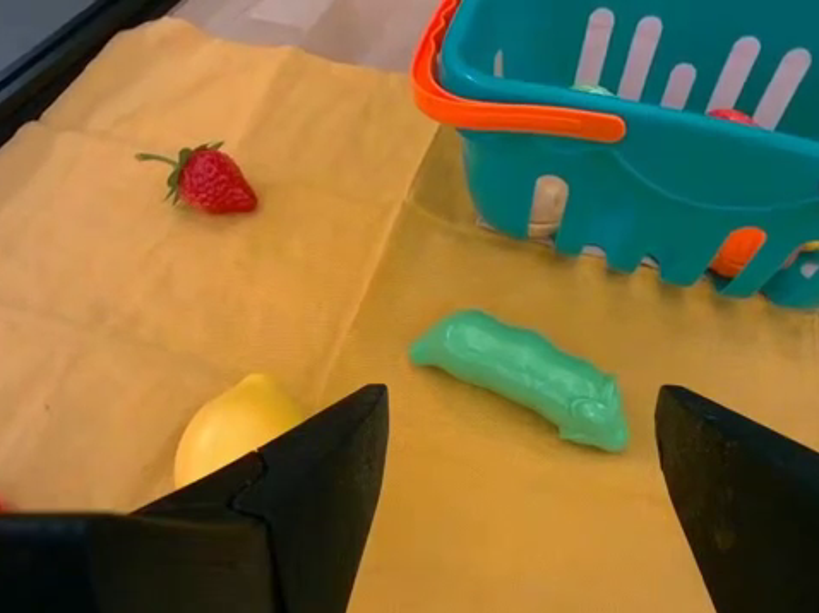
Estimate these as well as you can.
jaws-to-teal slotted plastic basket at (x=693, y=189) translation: 6.7 cm right / 3.0 cm up / 10.3 cm forward
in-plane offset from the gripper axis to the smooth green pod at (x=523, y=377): 0.8 cm right / 3.9 cm down
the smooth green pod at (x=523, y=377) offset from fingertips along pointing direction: 9.4 cm
